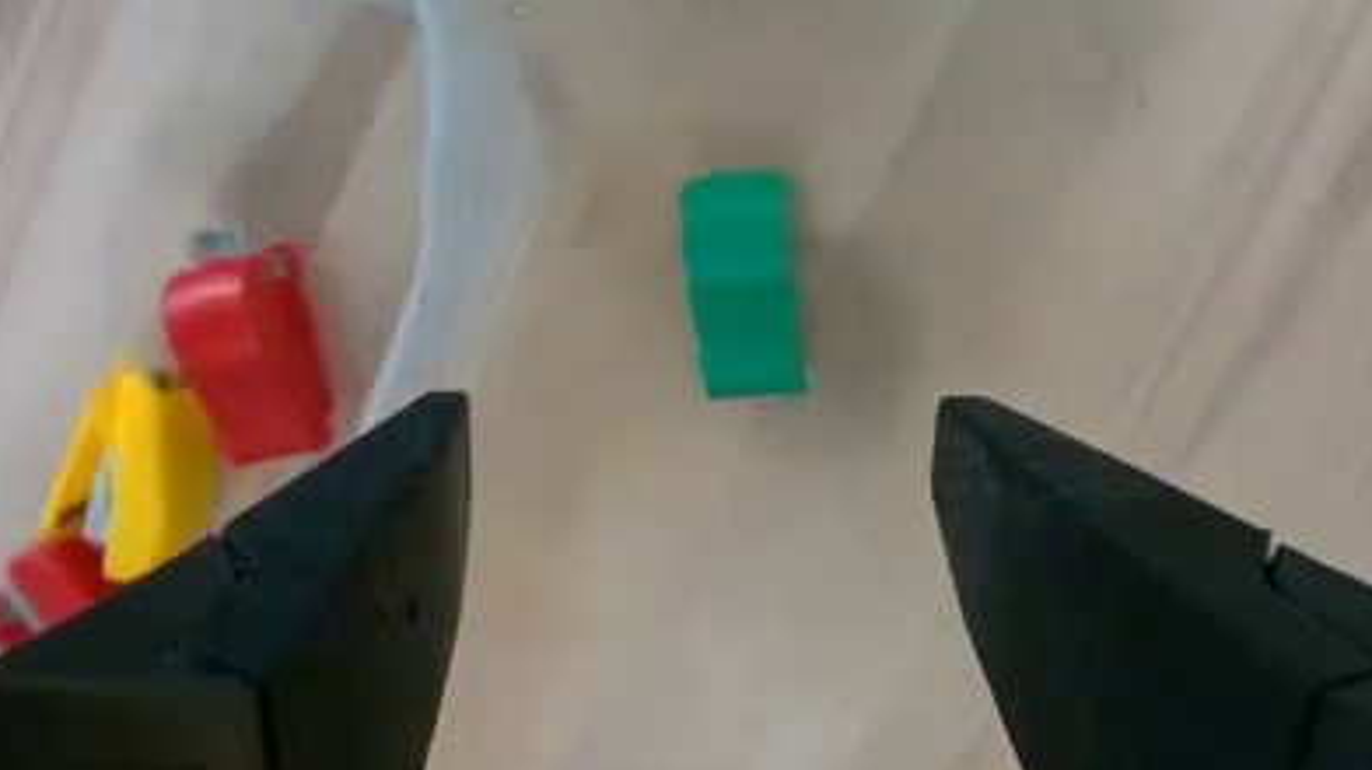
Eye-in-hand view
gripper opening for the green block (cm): 1.7
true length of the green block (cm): 3.7
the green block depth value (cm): 18.3
